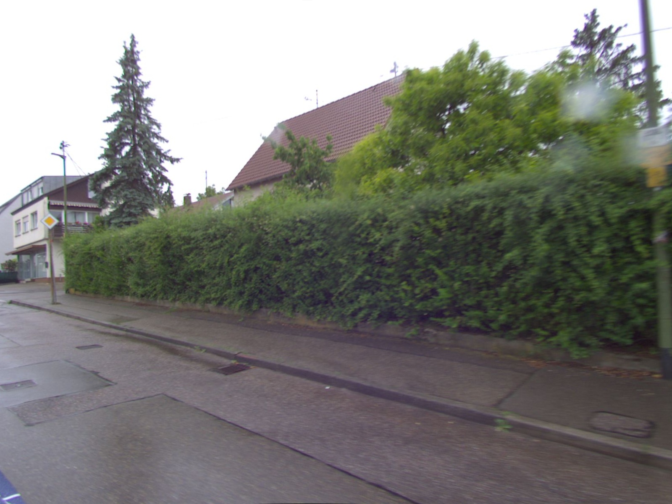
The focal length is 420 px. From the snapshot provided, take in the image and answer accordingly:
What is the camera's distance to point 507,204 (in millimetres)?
5543

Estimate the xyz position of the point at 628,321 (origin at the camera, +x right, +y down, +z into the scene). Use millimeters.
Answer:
(3345, 777, 5035)

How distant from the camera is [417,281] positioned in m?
6.69

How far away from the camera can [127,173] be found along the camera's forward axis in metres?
17.1

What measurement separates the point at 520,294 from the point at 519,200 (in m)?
1.21

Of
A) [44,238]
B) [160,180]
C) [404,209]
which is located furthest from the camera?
[44,238]

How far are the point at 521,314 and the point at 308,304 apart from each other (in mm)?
3842

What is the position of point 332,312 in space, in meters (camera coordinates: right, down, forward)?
(-0.08, 1.10, 7.83)

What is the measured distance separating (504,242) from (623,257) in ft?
4.43

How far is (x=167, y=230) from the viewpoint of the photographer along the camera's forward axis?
10977mm

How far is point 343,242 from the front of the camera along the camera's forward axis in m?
7.30

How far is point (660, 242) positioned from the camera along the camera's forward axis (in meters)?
4.61

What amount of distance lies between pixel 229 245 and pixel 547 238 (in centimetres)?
626

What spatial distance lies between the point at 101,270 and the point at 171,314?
6.15m

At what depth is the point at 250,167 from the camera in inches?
955

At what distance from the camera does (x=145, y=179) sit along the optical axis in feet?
60.3

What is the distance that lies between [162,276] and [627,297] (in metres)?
10.6

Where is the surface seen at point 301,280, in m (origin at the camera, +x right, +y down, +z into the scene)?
(-0.68, 0.54, 8.17)

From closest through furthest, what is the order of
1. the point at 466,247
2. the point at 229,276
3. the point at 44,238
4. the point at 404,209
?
the point at 466,247 < the point at 404,209 < the point at 229,276 < the point at 44,238

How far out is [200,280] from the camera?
10.5 m

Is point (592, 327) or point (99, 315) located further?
point (99, 315)

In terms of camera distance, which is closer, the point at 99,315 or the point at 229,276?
the point at 229,276
